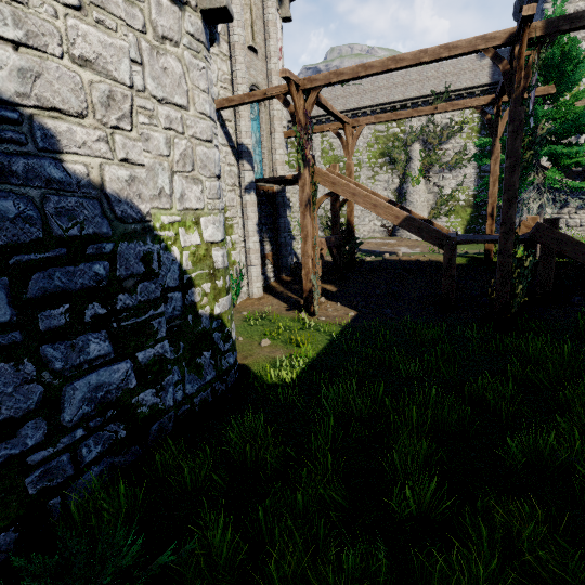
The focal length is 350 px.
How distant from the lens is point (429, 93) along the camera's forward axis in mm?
33430

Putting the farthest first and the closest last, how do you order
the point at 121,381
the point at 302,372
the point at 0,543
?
the point at 302,372 → the point at 121,381 → the point at 0,543

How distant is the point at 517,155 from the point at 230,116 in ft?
33.2

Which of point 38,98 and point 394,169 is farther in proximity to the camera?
point 394,169

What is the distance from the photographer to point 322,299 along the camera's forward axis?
1411cm

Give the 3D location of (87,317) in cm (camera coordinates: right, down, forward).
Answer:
(-268, 33, 449)

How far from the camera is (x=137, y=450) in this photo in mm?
5310

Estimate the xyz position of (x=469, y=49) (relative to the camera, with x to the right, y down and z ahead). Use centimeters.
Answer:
(468, -643, 924)

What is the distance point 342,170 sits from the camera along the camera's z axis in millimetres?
38920

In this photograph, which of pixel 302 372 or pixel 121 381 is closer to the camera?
pixel 121 381

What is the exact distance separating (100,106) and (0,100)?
3.90 feet

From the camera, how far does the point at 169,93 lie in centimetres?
560

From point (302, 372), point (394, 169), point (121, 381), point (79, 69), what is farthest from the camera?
point (394, 169)

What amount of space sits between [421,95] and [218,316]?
118 ft

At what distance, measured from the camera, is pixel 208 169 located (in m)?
6.55

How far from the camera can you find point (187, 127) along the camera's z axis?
6012 mm

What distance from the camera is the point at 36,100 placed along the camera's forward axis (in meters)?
3.85

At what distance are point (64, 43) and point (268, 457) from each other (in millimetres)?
5734

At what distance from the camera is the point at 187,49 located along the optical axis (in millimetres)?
5934

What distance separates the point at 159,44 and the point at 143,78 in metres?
0.73

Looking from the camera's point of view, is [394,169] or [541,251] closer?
[541,251]

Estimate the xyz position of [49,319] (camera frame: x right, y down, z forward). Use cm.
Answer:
(-288, 31, 407)

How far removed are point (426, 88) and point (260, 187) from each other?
1071 inches
